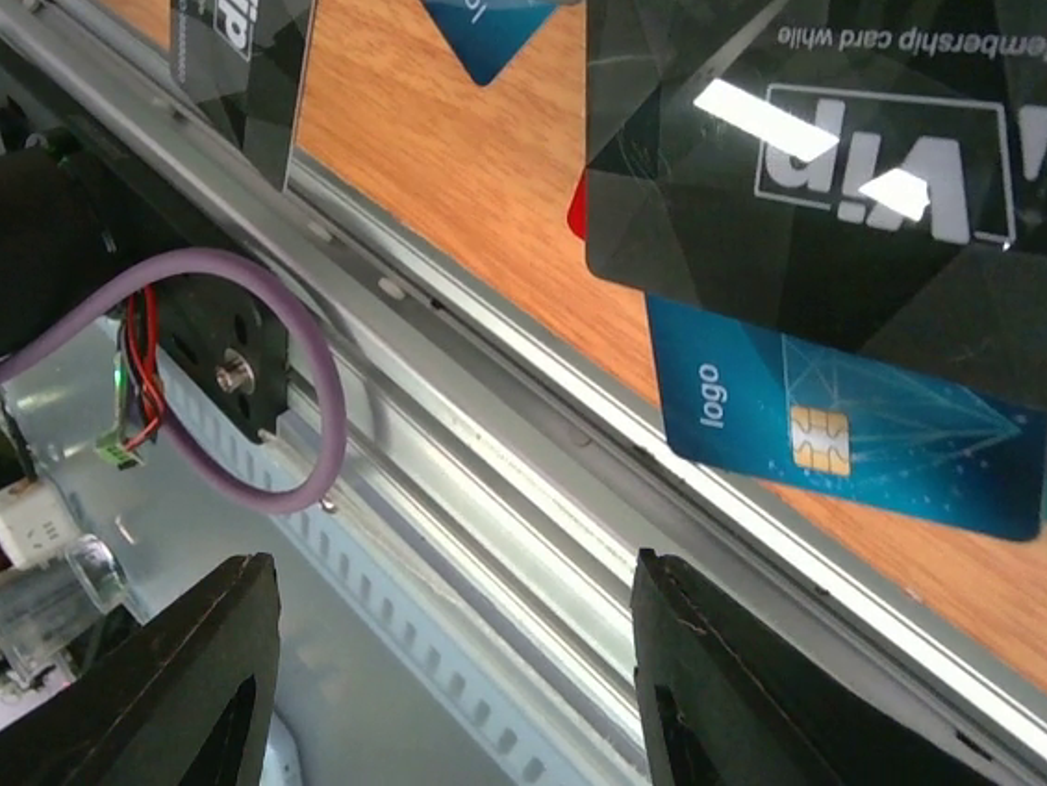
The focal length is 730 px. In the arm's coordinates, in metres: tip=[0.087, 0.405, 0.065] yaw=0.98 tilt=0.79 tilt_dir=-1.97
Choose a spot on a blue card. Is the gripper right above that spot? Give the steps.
Blue card: at (486, 26)
Spot straight below the gripper: (673, 408)
Offset right in the image ≈ -0.044 m
Offset up in the image ≈ 0.057 m
Image right, in the arm's axes = (cos(yaw), sin(yaw)) = (cos(0.98), sin(0.98)) = (0.557, 0.830)
Image up, in the arm's axes = (-sin(yaw), cos(yaw)) = (-0.830, 0.557)
Move = offset right × image right + offset up × image up = -0.044 × (0.557, 0.830) + 0.057 × (-0.830, 0.557) = (-0.072, -0.005) m
New position = tip + move = (0.087, 0.405) + (-0.072, -0.005) = (0.015, 0.400) m
Distance to move = √((-0.072)² + (-0.005)²) = 0.072 m
Lined up (within 0.02 m)? 0.072 ≥ 0.02, so no
